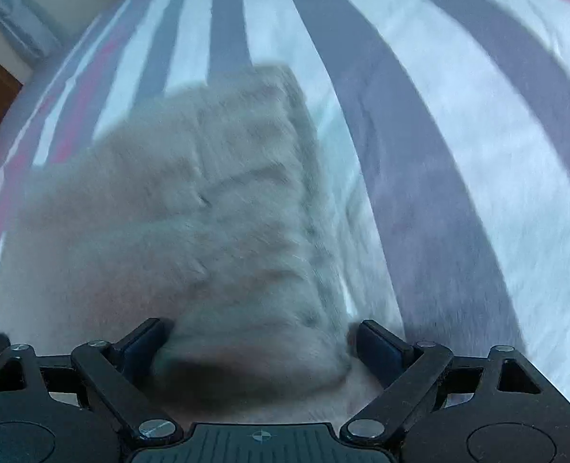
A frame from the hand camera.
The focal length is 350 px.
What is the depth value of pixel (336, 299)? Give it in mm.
It's roughly 140 mm from the lens.

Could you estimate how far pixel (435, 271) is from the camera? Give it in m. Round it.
0.14 m, roughly.

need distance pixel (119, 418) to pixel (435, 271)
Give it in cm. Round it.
It comes to 13 cm.

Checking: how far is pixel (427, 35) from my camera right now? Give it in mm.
The depth is 209 mm.

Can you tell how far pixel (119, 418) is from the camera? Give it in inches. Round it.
2 in or so.

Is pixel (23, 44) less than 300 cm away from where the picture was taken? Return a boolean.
true

